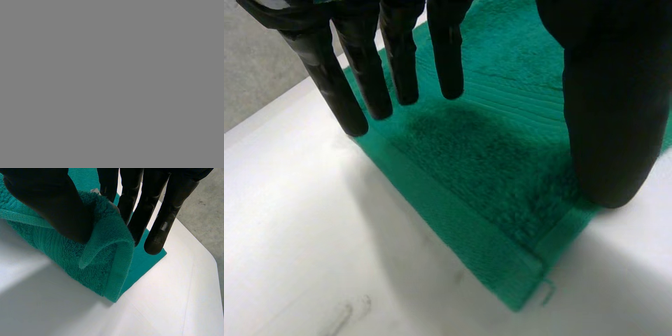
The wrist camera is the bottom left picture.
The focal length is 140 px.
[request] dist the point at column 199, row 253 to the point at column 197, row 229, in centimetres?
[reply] About 13.8 cm.
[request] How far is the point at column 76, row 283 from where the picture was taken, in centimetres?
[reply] About 18.8 cm.
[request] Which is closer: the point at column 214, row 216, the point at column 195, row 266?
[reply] The point at column 195, row 266.
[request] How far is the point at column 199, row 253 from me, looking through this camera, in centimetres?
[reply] About 52.8 cm.
